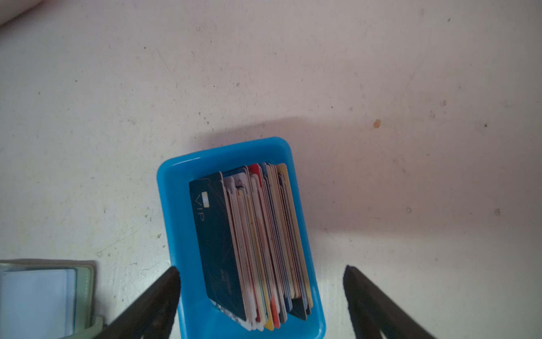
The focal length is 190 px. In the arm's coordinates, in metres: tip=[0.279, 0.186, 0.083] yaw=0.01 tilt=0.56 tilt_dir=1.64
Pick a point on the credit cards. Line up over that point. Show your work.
Credit cards: at (252, 240)
Where the gripper would land: (259, 255)
Gap right in the image: about -0.005 m
Gap up in the image: about 0.010 m
Image right, in the arm's axes = (cos(yaw), sin(yaw)) = (cos(0.01), sin(0.01)) = (1.000, 0.010)
Image up, in the arm's axes = (-sin(yaw), cos(yaw)) = (-0.010, 1.000)
Move = gap right * image right + gap up * image up = -0.005 * (1.000, 0.010) + 0.010 * (-0.010, 1.000) = (-0.005, 0.010) m
New position = tip + move = (0.279, 0.186) + (-0.005, 0.010) = (0.274, 0.196) m
Length of the move = sqrt((-0.005)^2 + 0.010^2) = 0.011 m
Lined up before moving (within 0.02 m)? 0.011 < 0.02, so yes
